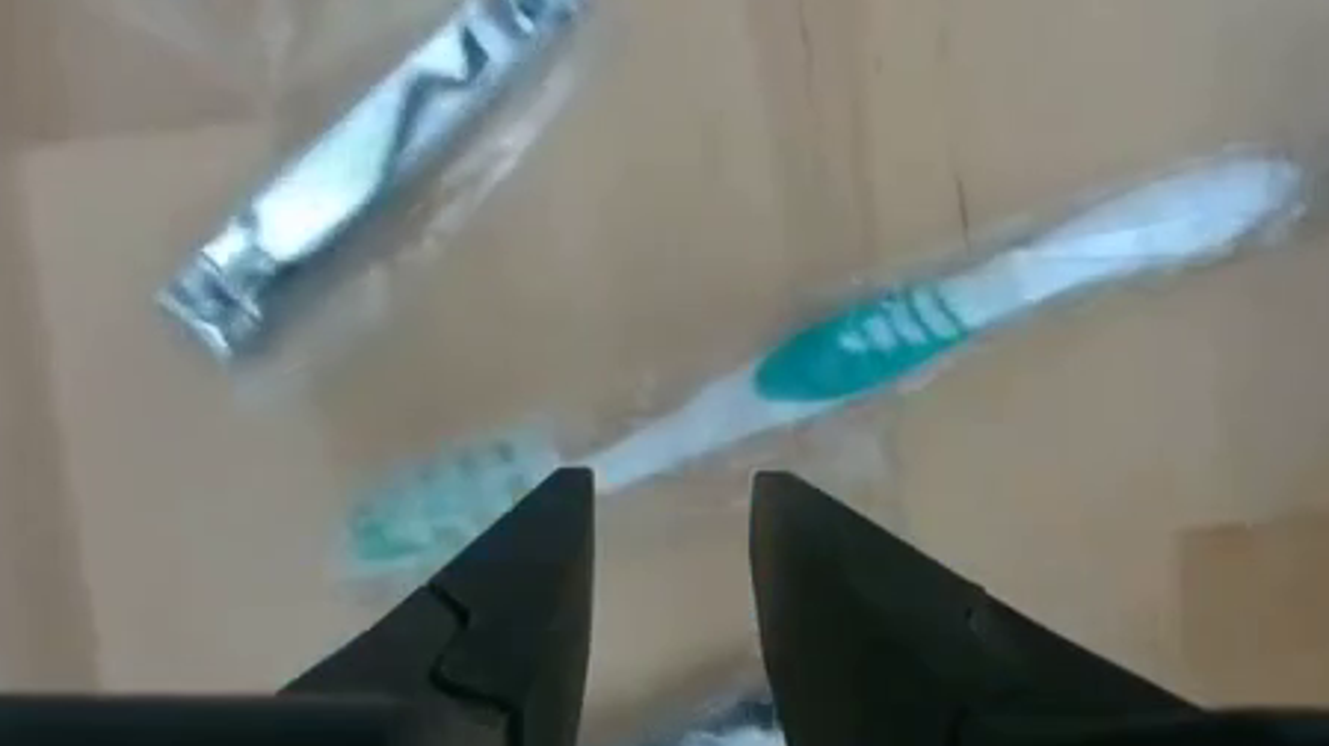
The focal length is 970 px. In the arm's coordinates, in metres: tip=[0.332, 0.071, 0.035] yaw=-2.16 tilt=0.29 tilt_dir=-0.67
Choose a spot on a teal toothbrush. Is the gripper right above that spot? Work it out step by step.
Teal toothbrush: pixel (848, 365)
Spot straight below the gripper: (659, 439)
Gap right in the picture ≈ 0.028 m
Gap up in the picture ≈ 0.013 m
Picture right, in the arm's axes = (cos(yaw), sin(yaw)) = (cos(-2.16), sin(-2.16)) = (-0.556, -0.831)
Picture up, in the arm's axes = (-sin(yaw), cos(yaw)) = (0.831, -0.556)
Move = gap right × picture right + gap up × picture up = 0.028 × (-0.556, -0.831) + 0.013 × (0.831, -0.556) = (-0.005, -0.030) m
Goal = tip + move = (0.332, 0.071) + (-0.005, -0.030) = (0.327, 0.041) m
Distance to move = √((-0.005)² + (-0.030)²) = 0.030 m
Lined up (within 0.02 m)? 0.030 ≥ 0.02, so no
